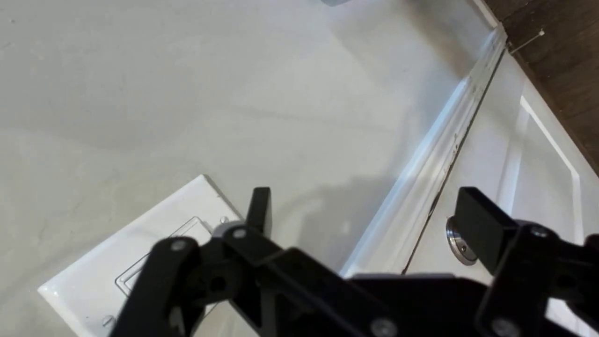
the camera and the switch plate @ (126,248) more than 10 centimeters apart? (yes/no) Yes
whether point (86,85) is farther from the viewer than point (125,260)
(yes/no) Yes
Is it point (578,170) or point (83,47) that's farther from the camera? point (578,170)
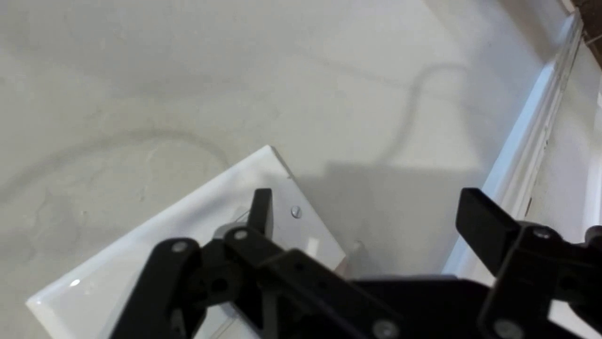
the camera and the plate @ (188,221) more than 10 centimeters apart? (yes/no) Yes
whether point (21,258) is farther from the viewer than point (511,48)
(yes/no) No
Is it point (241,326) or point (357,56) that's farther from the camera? point (357,56)
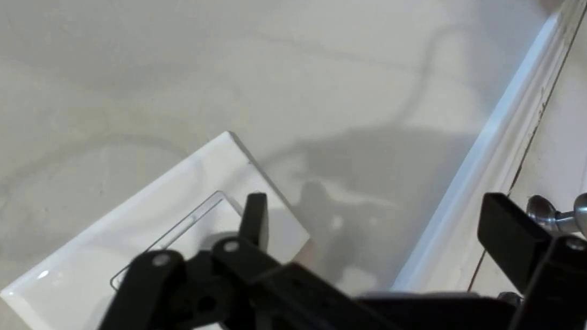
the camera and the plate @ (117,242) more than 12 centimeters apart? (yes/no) Yes
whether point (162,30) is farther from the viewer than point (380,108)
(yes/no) No
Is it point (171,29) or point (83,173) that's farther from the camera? point (171,29)
